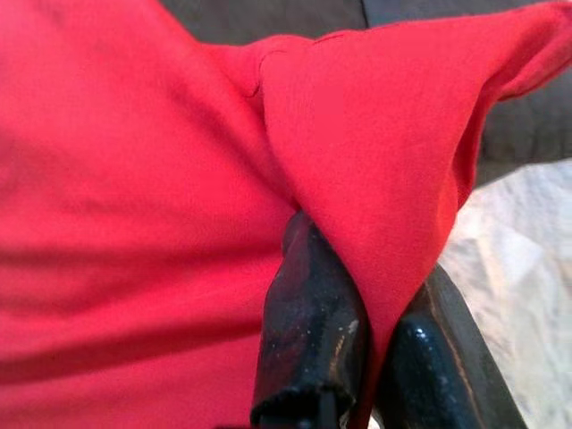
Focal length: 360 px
Seen from the camera, the spot at <144, 344> lies at a depth of 0.105 m.
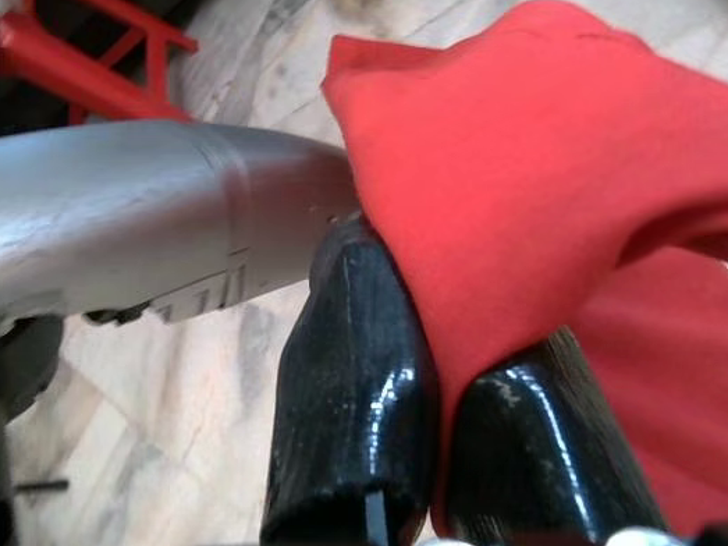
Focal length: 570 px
Seen from the camera, the spot at <0, 277> lies at a depth of 0.203 m.
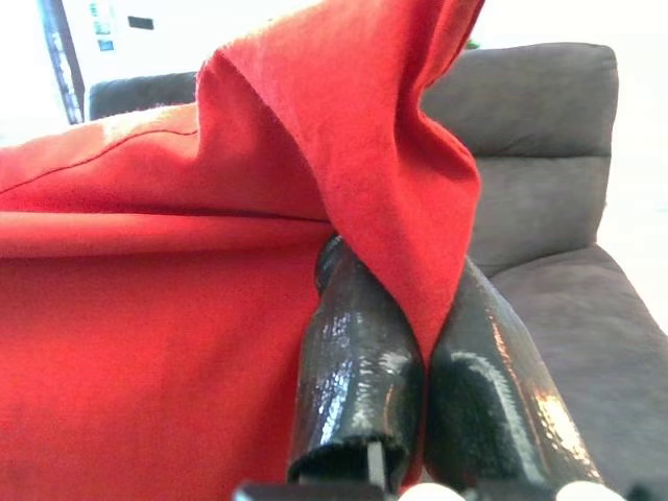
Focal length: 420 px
Seen from the camera, the spot at <244, 73> lies at a depth of 0.067 m.
